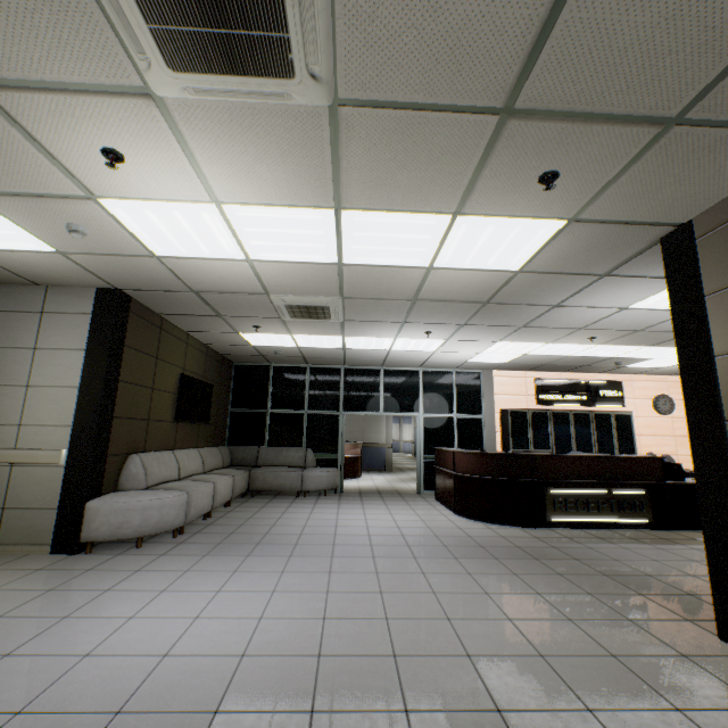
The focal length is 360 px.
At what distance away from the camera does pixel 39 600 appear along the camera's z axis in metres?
3.10

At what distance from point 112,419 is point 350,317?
360cm

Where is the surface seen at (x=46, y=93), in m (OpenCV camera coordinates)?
(-1.80, -1.53, 2.06)

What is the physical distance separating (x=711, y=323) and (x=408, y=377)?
7255mm

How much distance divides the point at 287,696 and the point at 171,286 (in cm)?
447

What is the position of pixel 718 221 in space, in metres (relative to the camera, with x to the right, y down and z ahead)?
(2.79, -1.12, 2.87)

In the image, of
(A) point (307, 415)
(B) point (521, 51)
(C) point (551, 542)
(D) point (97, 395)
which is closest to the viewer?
(B) point (521, 51)

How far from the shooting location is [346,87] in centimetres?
198

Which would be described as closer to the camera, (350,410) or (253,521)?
(253,521)

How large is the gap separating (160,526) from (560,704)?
15.0 ft

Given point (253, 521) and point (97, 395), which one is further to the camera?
point (253, 521)

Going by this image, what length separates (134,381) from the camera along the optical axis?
17.5 ft

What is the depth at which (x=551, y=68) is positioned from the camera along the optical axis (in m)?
1.85

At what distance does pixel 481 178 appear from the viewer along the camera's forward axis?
264 centimetres

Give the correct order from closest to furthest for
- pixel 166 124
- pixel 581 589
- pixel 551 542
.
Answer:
pixel 166 124, pixel 581 589, pixel 551 542

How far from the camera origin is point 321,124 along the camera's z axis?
2219 millimetres

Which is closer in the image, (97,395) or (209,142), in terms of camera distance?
(209,142)

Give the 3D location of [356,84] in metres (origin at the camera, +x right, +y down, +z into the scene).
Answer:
(-0.04, -1.51, 1.96)

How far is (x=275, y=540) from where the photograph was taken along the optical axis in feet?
16.3

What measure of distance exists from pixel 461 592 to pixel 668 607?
1.79 meters

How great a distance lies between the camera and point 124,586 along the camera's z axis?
341 centimetres

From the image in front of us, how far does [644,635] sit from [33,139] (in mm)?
5570

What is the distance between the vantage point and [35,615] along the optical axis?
9.30 ft
